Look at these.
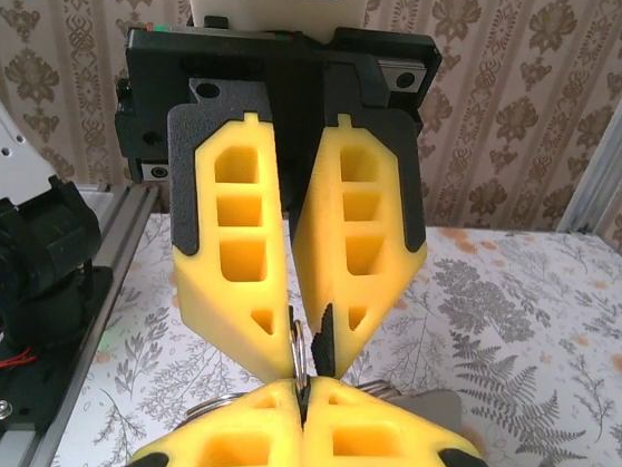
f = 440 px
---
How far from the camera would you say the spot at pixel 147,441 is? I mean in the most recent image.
0.330 meters.
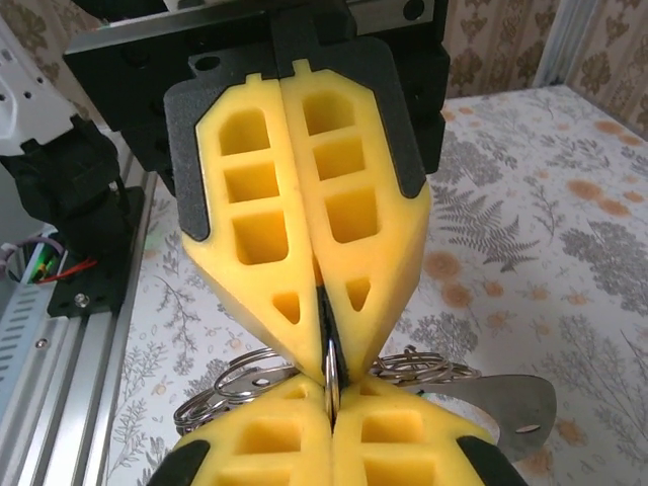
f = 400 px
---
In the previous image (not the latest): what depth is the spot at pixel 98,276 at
0.474 meters.
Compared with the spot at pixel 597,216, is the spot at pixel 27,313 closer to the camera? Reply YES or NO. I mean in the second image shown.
YES.
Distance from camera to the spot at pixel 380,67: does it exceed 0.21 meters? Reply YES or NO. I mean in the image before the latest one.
NO.
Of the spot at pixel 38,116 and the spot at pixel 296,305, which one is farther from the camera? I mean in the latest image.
The spot at pixel 38,116.
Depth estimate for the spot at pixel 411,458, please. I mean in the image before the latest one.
0.062 meters.
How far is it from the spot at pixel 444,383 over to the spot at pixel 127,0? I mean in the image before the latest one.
0.577 meters.
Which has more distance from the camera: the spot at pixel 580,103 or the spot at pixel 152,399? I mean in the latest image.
The spot at pixel 580,103.
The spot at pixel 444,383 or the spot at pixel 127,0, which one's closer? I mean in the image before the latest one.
The spot at pixel 444,383.
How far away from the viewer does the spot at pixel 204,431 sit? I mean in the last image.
0.067 meters.
